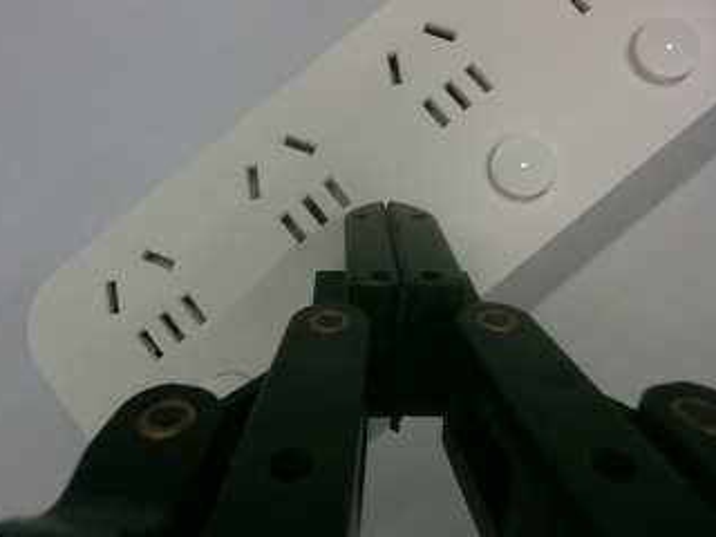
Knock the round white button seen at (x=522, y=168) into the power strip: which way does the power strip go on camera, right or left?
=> left
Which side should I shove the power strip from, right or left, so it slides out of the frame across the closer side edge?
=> right
